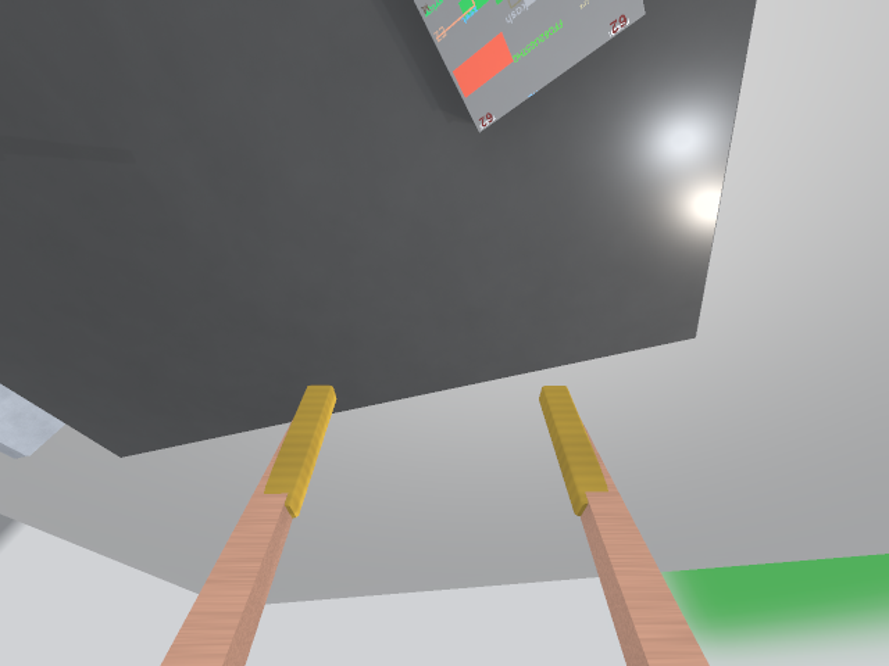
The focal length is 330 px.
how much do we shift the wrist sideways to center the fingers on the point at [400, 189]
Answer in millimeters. Probably 36 mm to the left.
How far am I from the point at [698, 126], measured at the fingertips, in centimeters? Roughly 32.9 cm.
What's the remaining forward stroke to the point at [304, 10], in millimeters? I'd say 253 mm.
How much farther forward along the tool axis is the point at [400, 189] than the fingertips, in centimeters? Estimated 25.2 cm.
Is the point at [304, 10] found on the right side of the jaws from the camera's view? No
